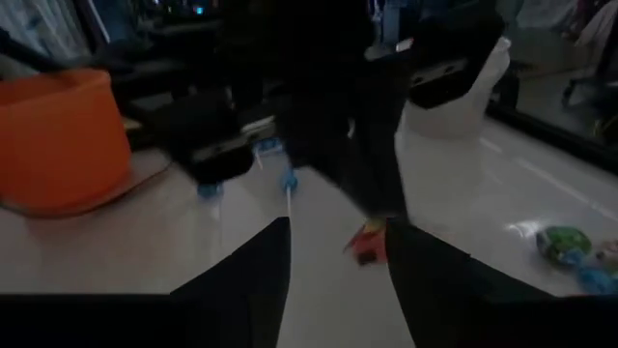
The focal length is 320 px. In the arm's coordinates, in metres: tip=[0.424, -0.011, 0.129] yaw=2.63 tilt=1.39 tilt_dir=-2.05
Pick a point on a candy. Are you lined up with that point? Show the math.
Candy: pixel (368, 241)
Spot straight below the gripper: below the image
Error right in the image ≈ 0.024 m
Error up in the image ≈ 0.136 m
Image right, in the arm's axes = (cos(yaw), sin(yaw)) = (cos(2.63), sin(2.63)) = (-0.872, 0.490)
Image up, in the arm's axes = (-sin(yaw), cos(yaw)) = (-0.490, -0.872)
Move = error right * image right + error up * image up = 0.024 * (-0.872, 0.490) + 0.136 * (-0.490, -0.872) = (-0.088, -0.107) m
Goal = tip + move = (0.424, -0.011) + (-0.088, -0.107) = (0.336, -0.118) m
Distance to move = sqrt((-0.088)^2 + (-0.107)^2) = 0.139 m
Lined up (within 0.02 m)? 0.139 >= 0.02, so no
